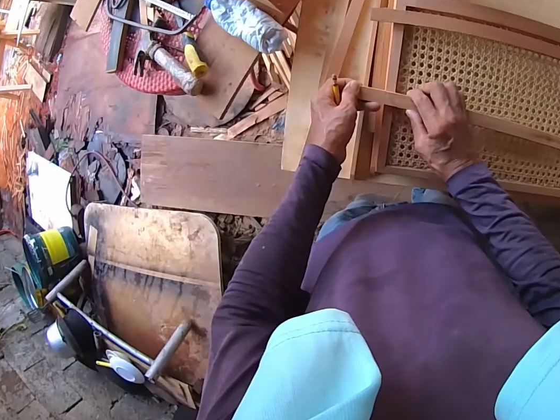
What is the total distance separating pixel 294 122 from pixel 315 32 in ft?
0.559

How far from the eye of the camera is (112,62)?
0.661 meters

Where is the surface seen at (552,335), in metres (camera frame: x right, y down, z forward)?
(0.173, 0.092, 0.148)

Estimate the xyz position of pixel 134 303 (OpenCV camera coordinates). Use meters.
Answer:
(-0.763, 0.480, 1.497)

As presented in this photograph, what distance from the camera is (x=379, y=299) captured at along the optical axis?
0.306 metres

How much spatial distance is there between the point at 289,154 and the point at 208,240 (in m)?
0.799

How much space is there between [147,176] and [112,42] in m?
0.731

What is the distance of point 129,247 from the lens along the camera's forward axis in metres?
1.447

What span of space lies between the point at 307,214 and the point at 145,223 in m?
1.166

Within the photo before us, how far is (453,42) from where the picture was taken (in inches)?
15.72

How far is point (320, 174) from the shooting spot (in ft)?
1.392

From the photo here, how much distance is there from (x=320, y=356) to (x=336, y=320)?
1.14 inches

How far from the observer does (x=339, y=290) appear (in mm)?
350

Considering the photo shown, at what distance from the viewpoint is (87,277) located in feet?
5.471

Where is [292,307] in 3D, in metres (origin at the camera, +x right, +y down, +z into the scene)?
(0.012, 0.121, 0.393)

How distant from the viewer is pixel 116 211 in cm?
144.4

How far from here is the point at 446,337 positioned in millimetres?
232

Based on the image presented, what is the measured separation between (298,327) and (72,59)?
2.122 metres
